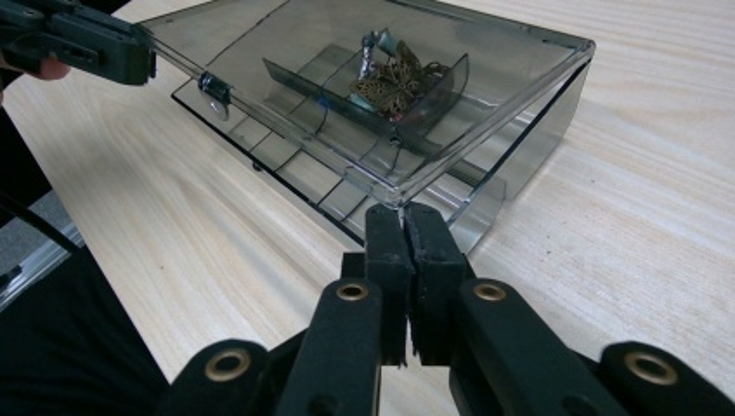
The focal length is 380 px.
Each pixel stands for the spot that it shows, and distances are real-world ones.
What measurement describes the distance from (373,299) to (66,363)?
1.081 ft

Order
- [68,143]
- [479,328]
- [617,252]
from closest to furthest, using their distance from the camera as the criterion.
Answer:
[479,328] < [617,252] < [68,143]

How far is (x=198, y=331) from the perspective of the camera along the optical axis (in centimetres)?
18.5

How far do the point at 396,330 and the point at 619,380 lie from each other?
3.7cm

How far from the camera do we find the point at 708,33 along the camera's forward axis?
0.661 ft

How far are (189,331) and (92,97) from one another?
0.268 meters

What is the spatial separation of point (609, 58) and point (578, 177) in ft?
0.280

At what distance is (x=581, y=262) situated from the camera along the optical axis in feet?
0.514

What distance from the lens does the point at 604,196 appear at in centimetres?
16.9

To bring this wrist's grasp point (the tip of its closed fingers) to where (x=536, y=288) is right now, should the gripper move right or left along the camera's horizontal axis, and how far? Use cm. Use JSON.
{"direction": "right", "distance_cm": 6.1}

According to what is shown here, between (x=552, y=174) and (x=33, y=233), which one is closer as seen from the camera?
(x=552, y=174)

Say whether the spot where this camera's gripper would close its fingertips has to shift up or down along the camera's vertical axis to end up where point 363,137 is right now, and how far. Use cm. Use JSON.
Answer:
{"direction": "up", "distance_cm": 4.5}

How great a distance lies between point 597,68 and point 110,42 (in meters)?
0.255

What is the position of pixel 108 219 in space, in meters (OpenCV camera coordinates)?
(-0.169, 0.008, 0.245)

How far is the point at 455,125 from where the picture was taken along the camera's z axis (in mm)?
209

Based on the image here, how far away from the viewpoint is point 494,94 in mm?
204

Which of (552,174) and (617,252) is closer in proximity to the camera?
(617,252)

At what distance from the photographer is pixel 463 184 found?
0.617ft

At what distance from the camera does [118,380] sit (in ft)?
0.903

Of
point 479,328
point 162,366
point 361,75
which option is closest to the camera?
point 479,328

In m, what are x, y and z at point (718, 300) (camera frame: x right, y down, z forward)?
(0.129, 0.034, 0.137)

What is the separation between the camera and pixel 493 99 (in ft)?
0.679

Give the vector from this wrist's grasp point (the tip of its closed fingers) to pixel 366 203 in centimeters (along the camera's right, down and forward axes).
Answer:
(-0.9, -0.9, 8.4)

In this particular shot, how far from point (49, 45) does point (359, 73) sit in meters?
0.155

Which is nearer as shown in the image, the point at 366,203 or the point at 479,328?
the point at 479,328

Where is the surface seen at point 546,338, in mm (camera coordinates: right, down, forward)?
(28, 20, 57)

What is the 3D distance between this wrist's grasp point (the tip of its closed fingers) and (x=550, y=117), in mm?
87
